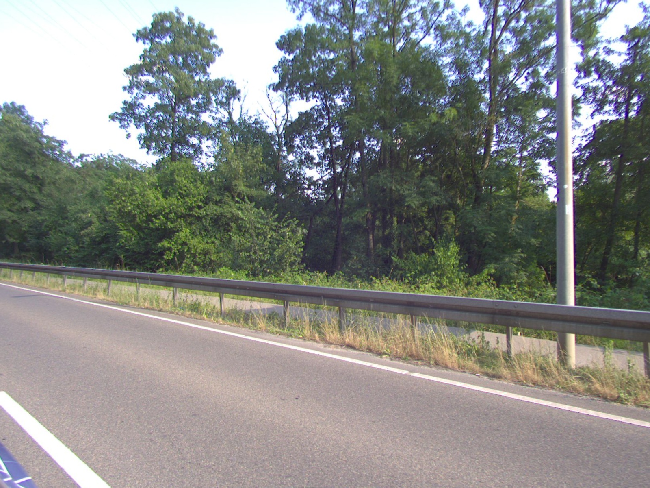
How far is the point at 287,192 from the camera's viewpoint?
28358mm

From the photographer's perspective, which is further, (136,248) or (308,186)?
(308,186)

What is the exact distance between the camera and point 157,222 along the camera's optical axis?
17543 millimetres

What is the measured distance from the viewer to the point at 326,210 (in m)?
24.5

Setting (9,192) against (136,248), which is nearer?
(136,248)

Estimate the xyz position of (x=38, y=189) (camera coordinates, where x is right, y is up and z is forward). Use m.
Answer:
(-25.78, 4.75, 35.62)

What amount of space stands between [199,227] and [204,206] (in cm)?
124

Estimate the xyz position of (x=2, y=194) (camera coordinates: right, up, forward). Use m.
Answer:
(-27.95, 4.11, 34.12)

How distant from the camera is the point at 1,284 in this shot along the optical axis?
1810 cm

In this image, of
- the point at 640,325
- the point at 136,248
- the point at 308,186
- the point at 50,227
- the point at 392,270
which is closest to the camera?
the point at 640,325

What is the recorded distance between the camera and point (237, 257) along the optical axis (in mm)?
19032

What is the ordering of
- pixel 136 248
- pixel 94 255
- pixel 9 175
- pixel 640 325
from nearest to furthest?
pixel 640 325 < pixel 136 248 < pixel 94 255 < pixel 9 175

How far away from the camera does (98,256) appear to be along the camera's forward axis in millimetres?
23931

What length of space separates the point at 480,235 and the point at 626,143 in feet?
22.1

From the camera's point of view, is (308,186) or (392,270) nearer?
(392,270)

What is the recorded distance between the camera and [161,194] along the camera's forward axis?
66.2 feet

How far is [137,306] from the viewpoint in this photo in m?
10.4

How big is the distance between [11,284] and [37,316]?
38.9 ft

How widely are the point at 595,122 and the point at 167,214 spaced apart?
1671cm

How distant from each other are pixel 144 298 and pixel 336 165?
57.8 feet

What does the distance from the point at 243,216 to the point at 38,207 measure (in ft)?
92.6

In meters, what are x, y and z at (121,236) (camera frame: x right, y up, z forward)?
(-9.75, 0.37, 19.09)

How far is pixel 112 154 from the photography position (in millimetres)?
57329
